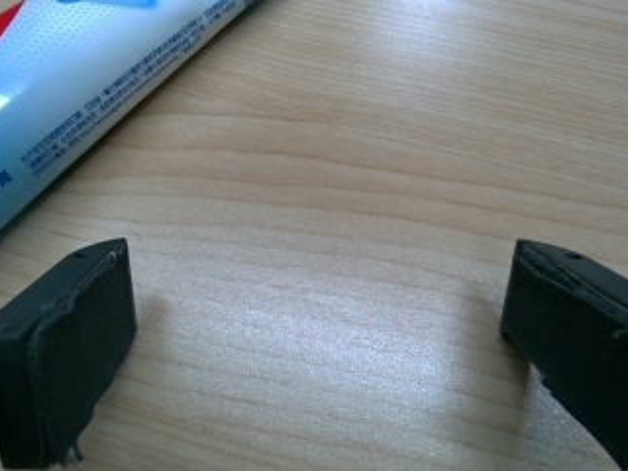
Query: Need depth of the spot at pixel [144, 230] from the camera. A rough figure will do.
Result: 112 mm.
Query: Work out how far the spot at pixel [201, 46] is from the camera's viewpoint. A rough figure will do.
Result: 138 mm.
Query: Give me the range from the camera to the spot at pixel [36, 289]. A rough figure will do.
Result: 63 mm.
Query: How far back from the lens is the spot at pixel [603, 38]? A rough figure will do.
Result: 158 mm.
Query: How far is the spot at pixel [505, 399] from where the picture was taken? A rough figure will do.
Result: 100 mm.
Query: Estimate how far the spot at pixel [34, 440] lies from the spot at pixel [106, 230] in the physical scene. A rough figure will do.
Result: 66 mm.
